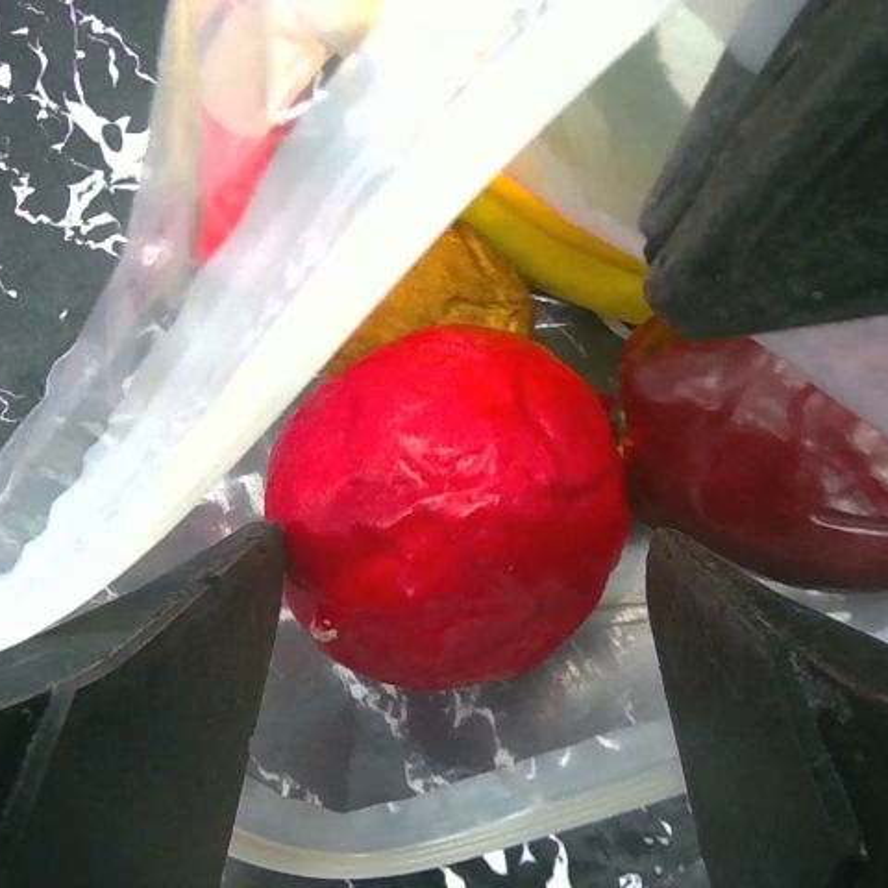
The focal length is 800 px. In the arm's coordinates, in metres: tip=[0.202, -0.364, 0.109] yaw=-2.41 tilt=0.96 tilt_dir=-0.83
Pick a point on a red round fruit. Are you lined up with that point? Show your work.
Red round fruit: pixel (446, 507)
Spot straight below the gripper: (461, 546)
Gap right in the image ≈ -0.002 m
Gap up in the image ≈ 0.007 m
Image right, in the arm's axes = (cos(yaw), sin(yaw)) = (cos(-2.41), sin(-2.41)) = (-0.744, -0.668)
Image up, in the arm's axes = (-sin(yaw), cos(yaw)) = (0.668, -0.744)
Move = gap right * image right + gap up * image up = -0.002 * (-0.744, -0.668) + 0.007 * (0.668, -0.744) = (0.006, -0.004) m
New position = tip + move = (0.202, -0.364) + (0.006, -0.004) = (0.208, -0.368) m
Length of the move = sqrt(0.006^2 + (-0.004)^2) = 0.007 m
Lined up (within 0.02 m)? 0.007 < 0.02, so yes
